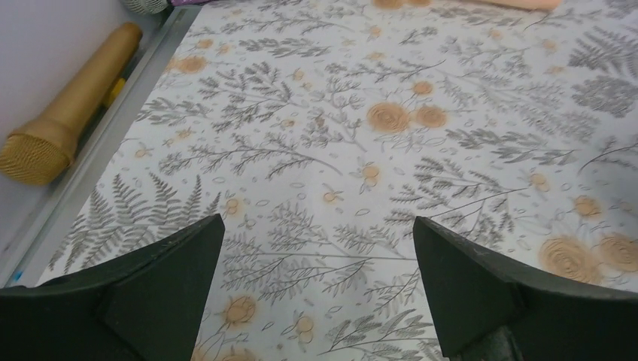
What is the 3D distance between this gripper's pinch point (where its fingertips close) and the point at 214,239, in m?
0.045

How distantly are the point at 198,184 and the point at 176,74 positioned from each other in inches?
5.97

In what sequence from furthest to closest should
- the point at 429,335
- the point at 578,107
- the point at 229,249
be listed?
the point at 578,107
the point at 229,249
the point at 429,335

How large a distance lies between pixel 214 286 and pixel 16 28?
0.294m

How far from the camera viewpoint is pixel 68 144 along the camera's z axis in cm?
29.6

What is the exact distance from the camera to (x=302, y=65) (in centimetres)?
35.0

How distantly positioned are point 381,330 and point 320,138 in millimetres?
166

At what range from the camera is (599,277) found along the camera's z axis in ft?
0.730

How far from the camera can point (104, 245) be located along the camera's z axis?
0.801 feet

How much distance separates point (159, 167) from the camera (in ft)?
0.925

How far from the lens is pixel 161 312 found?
0.315 feet

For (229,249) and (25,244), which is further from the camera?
(25,244)

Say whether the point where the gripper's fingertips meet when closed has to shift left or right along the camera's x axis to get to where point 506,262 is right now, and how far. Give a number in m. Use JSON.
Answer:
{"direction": "right", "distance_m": 0.055}

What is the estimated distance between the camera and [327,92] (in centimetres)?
32.6

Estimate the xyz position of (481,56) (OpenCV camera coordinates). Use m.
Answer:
(0.175, -0.140, 0.350)

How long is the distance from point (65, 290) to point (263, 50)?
350mm

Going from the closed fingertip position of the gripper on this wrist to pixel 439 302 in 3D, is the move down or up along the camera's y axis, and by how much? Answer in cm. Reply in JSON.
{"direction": "down", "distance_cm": 2.6}

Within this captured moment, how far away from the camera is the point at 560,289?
2.70 inches

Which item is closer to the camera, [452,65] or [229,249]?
[229,249]

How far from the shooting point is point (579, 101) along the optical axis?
31.0 cm

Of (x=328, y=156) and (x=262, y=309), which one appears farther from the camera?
(x=328, y=156)

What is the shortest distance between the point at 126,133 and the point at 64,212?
9.1 centimetres

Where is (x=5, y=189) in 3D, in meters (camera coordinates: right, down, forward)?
(-0.284, 0.005, 0.289)

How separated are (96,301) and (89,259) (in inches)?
8.40

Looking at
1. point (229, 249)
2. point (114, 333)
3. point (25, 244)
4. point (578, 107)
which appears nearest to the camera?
point (114, 333)

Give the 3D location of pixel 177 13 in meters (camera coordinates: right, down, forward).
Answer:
(-0.189, -0.224, 0.421)

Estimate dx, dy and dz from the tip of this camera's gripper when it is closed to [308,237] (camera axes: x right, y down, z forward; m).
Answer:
(-0.007, 0.021, 0.094)
